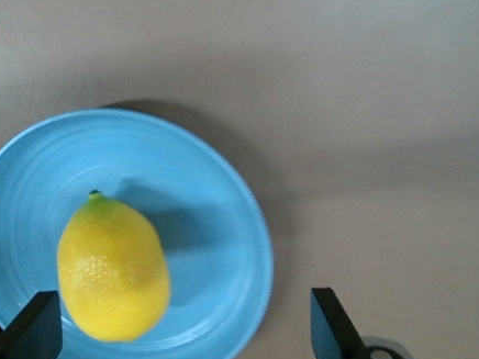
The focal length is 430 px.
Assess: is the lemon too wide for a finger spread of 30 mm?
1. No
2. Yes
2.
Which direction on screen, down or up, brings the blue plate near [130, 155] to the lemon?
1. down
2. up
1.
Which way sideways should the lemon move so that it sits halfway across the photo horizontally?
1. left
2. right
2.
